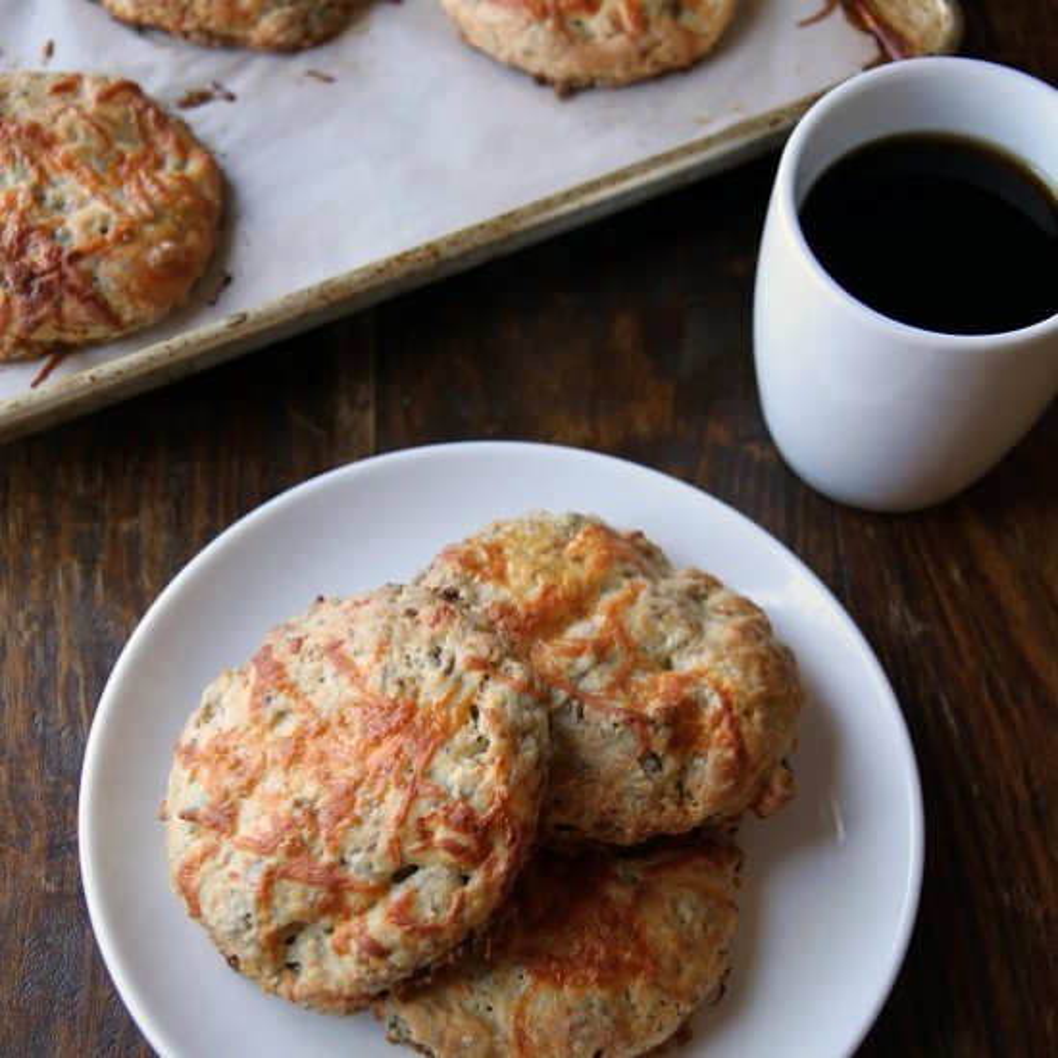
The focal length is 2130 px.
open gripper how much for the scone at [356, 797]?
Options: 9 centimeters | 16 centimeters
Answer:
9 centimeters
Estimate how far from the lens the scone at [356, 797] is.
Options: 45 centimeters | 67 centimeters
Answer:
45 centimeters
